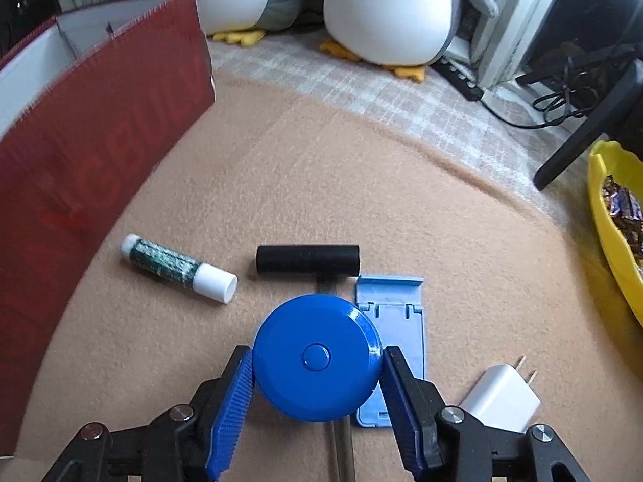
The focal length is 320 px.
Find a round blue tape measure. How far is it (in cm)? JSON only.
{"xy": [317, 357], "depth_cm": 10.9}
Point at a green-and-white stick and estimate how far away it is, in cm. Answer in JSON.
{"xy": [177, 267], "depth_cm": 15.0}
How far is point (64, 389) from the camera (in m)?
0.133
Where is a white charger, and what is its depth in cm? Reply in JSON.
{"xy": [501, 398], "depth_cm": 12.8}
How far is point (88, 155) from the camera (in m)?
0.127
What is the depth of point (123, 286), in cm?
15.9
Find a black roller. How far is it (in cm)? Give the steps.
Pixel: (307, 260)
Edges: (256, 260), (359, 260)
Span in pixels = 359 − 256 = 103 px
True span ≈ 5.2 cm
Depth = focal length × true span / span in pixels = 320 × 5.2 / 103 = 16.2 cm
